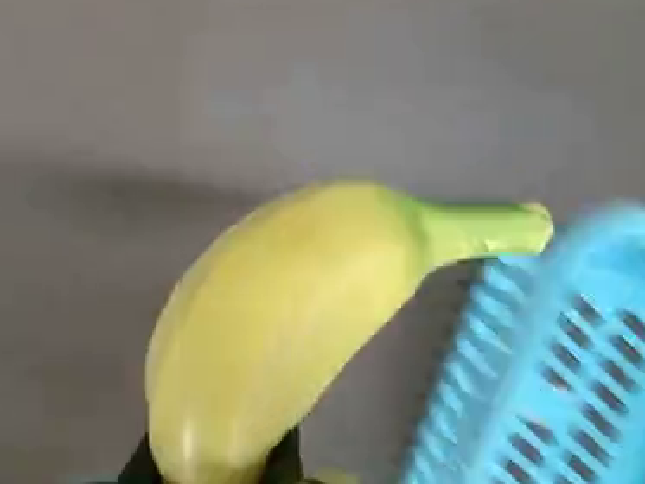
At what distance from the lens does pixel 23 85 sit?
435 millimetres

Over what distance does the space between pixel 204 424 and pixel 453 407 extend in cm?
34.2

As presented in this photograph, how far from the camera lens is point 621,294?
48.2cm

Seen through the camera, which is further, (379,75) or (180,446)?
(379,75)

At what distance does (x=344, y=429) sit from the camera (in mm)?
484

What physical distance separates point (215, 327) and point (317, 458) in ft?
1.26

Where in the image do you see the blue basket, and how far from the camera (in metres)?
[644, 424], 0.493 metres

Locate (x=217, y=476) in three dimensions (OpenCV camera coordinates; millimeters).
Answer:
(-19, 41, 119)

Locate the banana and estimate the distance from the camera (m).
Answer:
(272, 327), 0.127 m

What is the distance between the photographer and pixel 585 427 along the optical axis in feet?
1.62

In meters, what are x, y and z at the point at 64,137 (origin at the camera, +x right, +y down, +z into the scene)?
(-0.177, -0.072, 0.442)

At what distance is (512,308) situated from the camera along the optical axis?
344 millimetres

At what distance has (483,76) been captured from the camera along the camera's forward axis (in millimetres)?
460

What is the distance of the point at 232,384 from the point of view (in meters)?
0.12

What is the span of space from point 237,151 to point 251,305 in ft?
1.10

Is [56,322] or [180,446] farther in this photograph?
[56,322]

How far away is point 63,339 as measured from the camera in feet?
1.51
